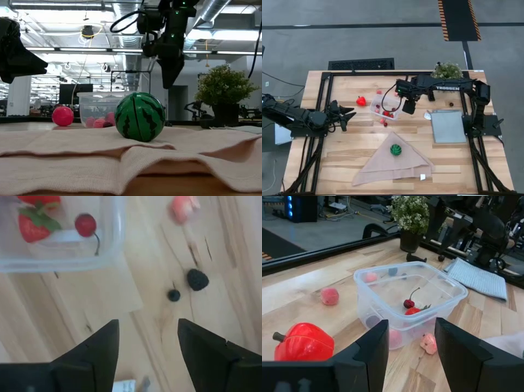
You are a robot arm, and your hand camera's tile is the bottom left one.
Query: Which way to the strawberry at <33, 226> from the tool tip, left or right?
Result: left
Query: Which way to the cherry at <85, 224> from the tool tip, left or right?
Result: left
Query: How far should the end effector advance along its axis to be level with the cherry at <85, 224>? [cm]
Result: 11.2
